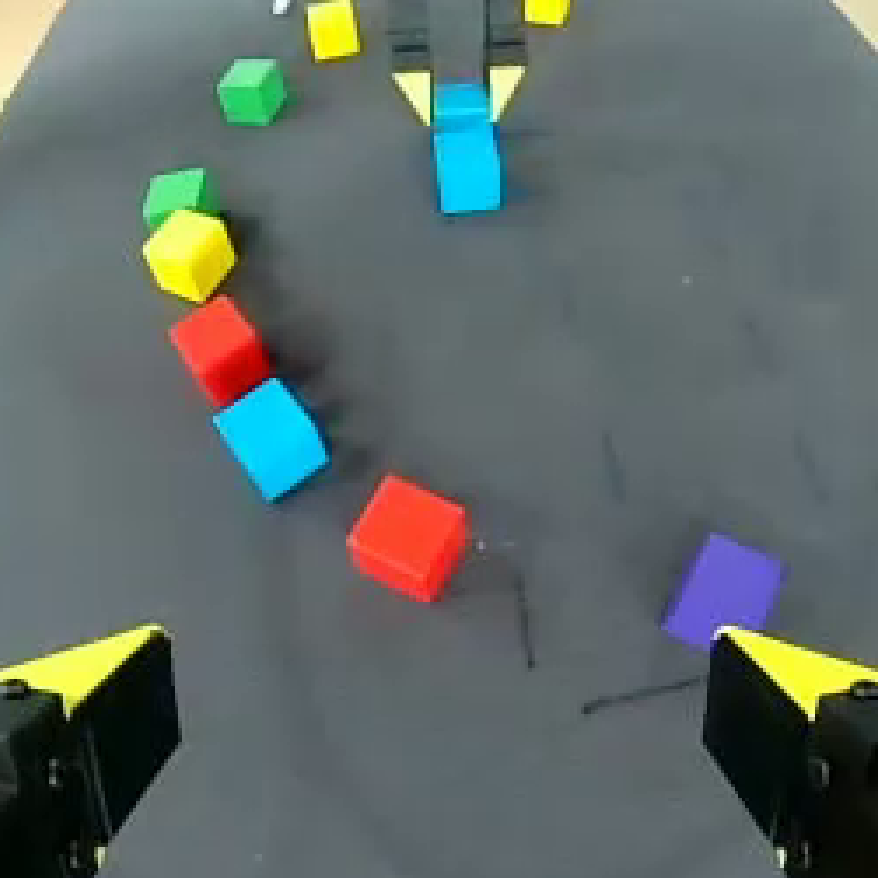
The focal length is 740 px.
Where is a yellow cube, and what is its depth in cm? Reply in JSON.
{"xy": [190, 250], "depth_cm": 32.5}
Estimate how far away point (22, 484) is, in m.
0.29
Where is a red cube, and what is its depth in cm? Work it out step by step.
Pixel: (411, 536)
Edge pixels: (362, 515), (456, 562)
Apparent size = sqrt((456 - 362)^2 + (562 - 515)^2) = 105 px
True size: about 3.6 cm
Depth = focal length * true size / apparent size = 740 * 3.6 / 105 = 25.4 cm
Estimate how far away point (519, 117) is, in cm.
41.7
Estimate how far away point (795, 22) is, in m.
0.48
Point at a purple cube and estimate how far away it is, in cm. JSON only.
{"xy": [729, 589], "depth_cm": 22.9}
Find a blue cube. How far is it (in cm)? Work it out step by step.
Pixel: (271, 432)
Edge pixels: (245, 395), (301, 480)
Apparent size = sqrt((301 - 245)^2 + (480 - 395)^2) = 102 px
True size: about 3.9 cm
Depth = focal length * true size / apparent size = 740 * 3.9 / 102 = 28.3 cm
